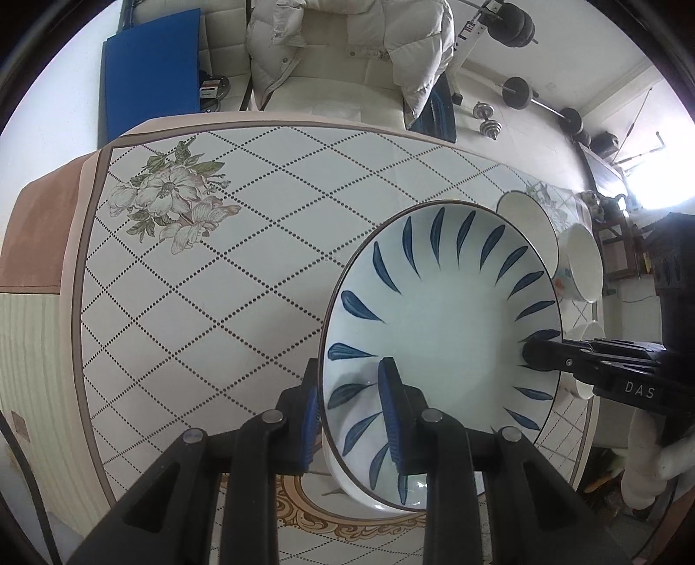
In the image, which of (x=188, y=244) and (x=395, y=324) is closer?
(x=395, y=324)

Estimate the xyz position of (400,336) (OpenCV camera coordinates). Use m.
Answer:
(0.025, 0.020, 0.130)

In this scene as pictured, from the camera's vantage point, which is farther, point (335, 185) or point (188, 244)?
point (335, 185)

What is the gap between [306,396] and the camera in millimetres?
91

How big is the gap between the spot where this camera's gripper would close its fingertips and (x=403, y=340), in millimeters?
30

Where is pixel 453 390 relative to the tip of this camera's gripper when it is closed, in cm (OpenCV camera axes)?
(6.2, 2.2, 1.3)

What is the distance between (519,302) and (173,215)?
1.079 ft

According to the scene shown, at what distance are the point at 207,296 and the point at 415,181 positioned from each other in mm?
260

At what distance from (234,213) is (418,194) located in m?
0.204

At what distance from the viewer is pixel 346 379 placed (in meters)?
0.109

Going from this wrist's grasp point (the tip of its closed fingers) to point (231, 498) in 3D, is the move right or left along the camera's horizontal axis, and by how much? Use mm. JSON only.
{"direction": "left", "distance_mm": 27}

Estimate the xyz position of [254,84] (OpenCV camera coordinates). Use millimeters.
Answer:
(-299, -663, 600)

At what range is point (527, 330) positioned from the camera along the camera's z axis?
154 millimetres

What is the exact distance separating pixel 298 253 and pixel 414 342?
0.160 m

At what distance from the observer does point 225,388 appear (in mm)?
227

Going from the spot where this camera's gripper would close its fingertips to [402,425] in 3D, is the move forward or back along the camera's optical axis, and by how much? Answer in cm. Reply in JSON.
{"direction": "back", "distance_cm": 5.6}

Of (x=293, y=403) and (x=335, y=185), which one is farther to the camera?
(x=335, y=185)

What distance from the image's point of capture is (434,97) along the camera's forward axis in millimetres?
1034

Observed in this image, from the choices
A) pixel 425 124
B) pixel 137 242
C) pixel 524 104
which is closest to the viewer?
pixel 137 242

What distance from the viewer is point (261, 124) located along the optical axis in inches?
10.41

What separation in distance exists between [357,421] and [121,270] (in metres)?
0.292

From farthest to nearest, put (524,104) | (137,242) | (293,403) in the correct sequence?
(524,104)
(137,242)
(293,403)

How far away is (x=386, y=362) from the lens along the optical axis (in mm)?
114

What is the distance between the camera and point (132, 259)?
8.68 inches

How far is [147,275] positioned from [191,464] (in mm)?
252

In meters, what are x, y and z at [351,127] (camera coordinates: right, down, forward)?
(0.003, -0.209, 0.284)

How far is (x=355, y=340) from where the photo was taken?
0.113m
